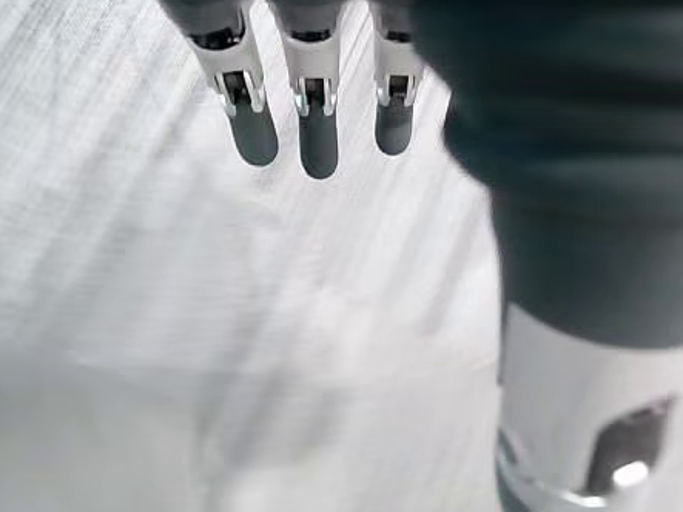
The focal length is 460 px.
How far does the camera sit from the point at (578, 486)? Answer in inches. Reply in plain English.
The depth of the point at (578, 486) is 2.9 inches.
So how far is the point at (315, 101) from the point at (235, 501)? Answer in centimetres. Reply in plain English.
The direct distance between the point at (315, 101) and the point at (235, 501) works out to 50.7 centimetres.
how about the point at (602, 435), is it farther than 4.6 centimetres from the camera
Yes
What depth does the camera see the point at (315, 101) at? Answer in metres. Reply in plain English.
From the lens, the point at (315, 101) is about 0.174 metres away.
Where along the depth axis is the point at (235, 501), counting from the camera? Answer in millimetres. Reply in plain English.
The point at (235, 501) is at a depth of 536 millimetres.
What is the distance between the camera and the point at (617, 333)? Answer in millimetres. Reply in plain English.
The camera is separated from the point at (617, 333) by 56 millimetres.
